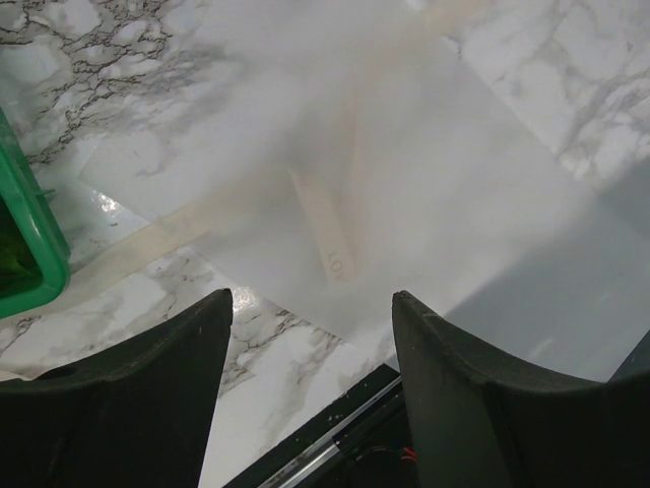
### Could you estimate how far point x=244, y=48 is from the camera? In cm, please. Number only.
29.0

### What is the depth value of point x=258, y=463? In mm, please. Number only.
367

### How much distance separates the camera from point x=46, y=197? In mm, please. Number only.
278

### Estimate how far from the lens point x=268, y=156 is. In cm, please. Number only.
31.0

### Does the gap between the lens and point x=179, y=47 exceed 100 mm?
Yes

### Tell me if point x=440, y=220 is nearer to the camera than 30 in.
Yes

